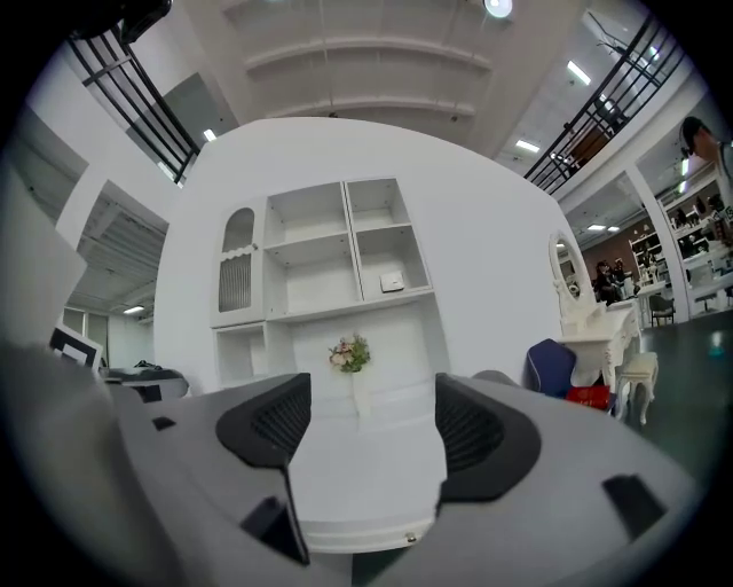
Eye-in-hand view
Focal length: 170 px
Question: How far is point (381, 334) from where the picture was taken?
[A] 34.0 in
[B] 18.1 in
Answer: A

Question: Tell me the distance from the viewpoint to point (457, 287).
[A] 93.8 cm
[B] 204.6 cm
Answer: A

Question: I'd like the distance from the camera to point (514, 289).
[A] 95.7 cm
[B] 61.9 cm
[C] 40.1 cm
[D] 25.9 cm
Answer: A

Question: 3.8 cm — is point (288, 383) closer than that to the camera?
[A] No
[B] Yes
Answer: A

